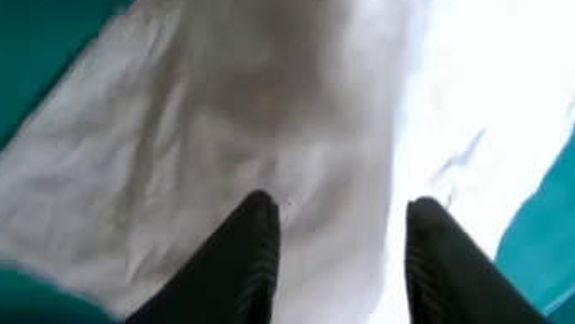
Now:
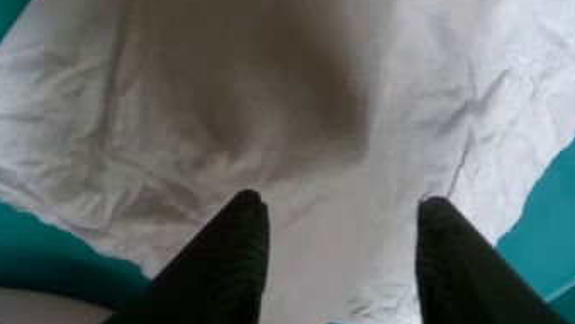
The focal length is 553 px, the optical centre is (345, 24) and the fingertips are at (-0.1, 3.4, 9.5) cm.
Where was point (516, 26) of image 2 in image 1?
[495, 91]
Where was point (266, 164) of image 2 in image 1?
[284, 220]
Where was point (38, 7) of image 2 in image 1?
[74, 77]
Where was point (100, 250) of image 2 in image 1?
[117, 311]
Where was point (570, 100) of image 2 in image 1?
[537, 151]
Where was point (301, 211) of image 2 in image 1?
[312, 272]
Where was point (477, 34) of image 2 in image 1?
[463, 99]
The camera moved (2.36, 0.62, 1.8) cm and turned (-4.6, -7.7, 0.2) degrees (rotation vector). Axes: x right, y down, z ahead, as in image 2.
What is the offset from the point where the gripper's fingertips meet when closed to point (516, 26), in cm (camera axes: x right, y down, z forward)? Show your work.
Match in image 1: (495, 91)
Lens distortion: small
Corrected for the turn = (495, 91) rotated by (4.6, 7.7, -0.2) degrees = (577, 48)
Parallax in x = 577 - 516 = 61 px
Pixels from centre = 577 - 345 = 232 px
Depth = (focal length * move right - pixels from centre * move ahead) / parallax = (553 * 2.36 - 232 * 1.8) / 61 = (1305.08 - 417.6) / 61 = 887.48 / 61 = 14.5 cm
Right of the camera = (x - centre x) * depth / focal length = (516 - 345) * 14.5 / 553 = 4.5 cm
Down from the camera = (y - centre y) * depth / focal length = (26 - 24) * 14.5 / 553 = 0.1 cm
Offset = (right, down, depth) - fingertips = (4.5, 0.1, 14.5) - (-0.1, 3.4, 9.5) = (4.6, -3.3, 5.0) cm
Between the fingers? no
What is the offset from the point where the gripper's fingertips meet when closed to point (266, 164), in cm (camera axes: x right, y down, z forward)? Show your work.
Match in image 1: (284, 220)
Lens distortion: small
Corrected for the turn = (284, 220) rotated by (4.6, 7.7, -0.2) degrees = (360, 170)
Parallax in x = 360 - 266 = 94 px
Pixels from centre = 360 - 345 = 15 px
Depth = (focal length * move right - pixels from centre * move ahead) / parallax = (553 * 2.36 - 15 * 1.8) / 94 = (1305.08 - 27) / 94 = 1278.08 / 94 = 13.6 cm
Right of the camera = (x - centre x) * depth / focal length = (266 - 345) * 13.6 / 553 = -1.9 cm
Down from the camera = (y - centre y) * depth / focal length = (164 - 24) * 13.6 / 553 = 3.4 cm
Offset = (right, down, depth) - fingertips = (-1.9, 3.4, 13.6) - (-0.1, 3.4, 9.5) = (-1.8, 0.0, 4.1) cm
Between the fingers? no
